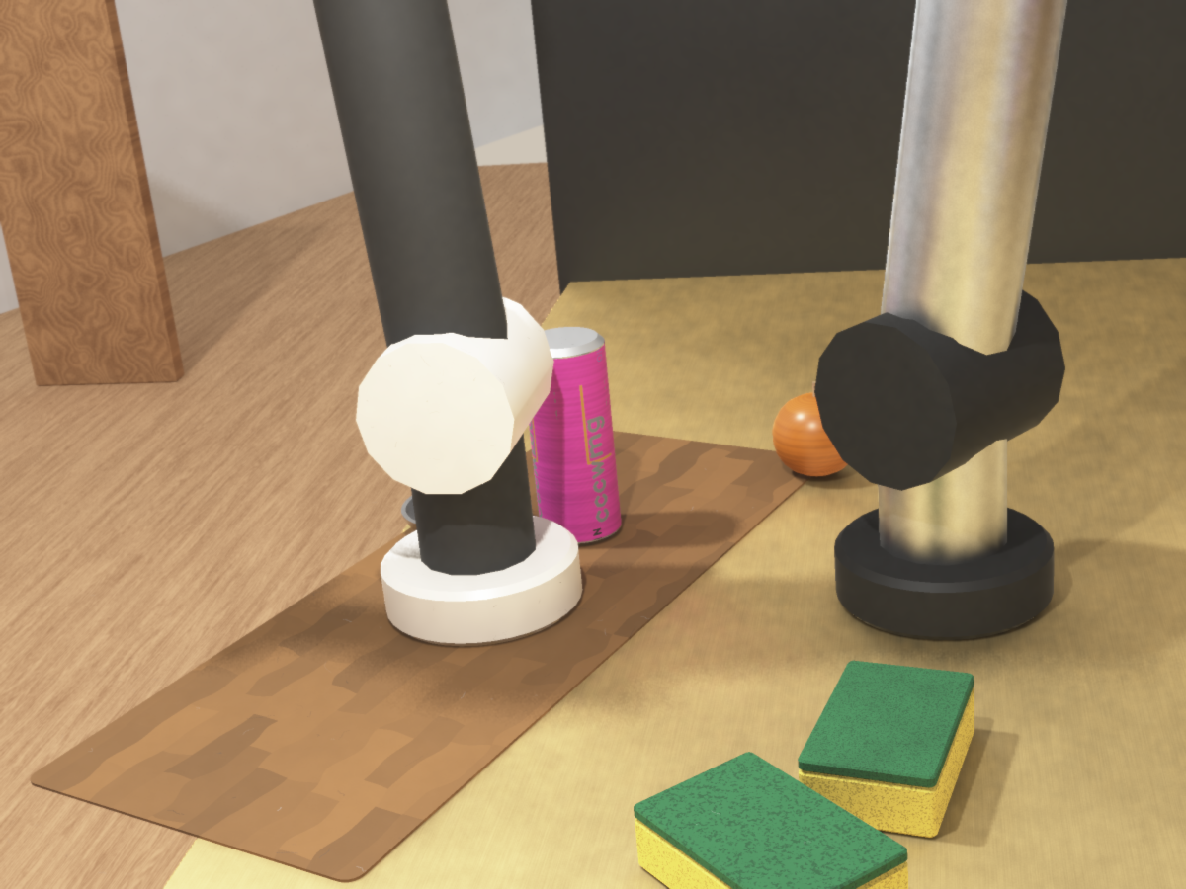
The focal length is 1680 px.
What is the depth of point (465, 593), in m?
0.953
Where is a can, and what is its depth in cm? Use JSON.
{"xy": [576, 440], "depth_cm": 105.1}
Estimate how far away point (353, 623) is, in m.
1.007
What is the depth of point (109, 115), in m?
3.424
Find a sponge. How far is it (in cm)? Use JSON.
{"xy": [891, 745], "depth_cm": 77.0}
